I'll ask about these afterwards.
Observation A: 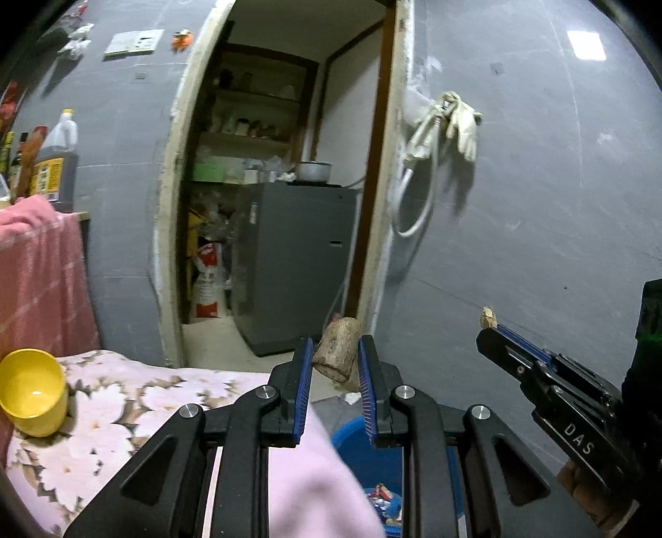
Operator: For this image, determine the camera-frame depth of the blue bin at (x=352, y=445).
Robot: 41.2cm
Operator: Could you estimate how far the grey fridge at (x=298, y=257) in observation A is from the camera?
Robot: 116.2cm
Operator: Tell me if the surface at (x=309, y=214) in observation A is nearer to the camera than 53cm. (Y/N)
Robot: N
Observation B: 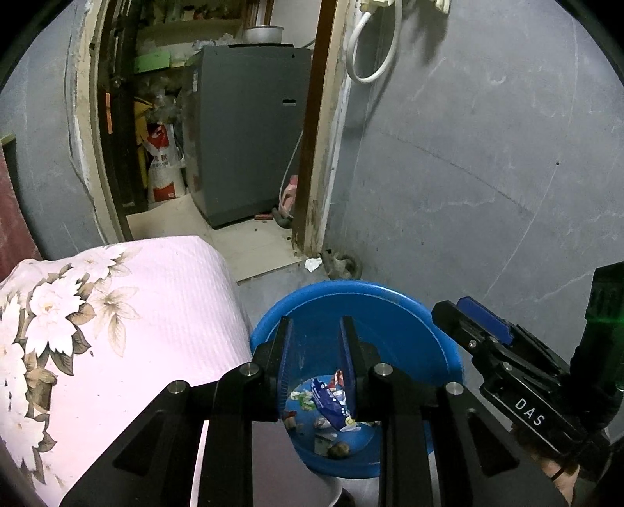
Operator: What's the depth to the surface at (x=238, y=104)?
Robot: 76.9cm
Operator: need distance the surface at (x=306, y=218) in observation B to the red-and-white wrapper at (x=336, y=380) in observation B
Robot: 63.3cm
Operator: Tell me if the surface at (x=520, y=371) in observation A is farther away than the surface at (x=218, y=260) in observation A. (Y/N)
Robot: N
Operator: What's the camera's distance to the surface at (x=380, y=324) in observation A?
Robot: 100.6cm
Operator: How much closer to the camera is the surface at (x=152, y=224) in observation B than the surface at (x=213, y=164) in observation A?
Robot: 40.2cm
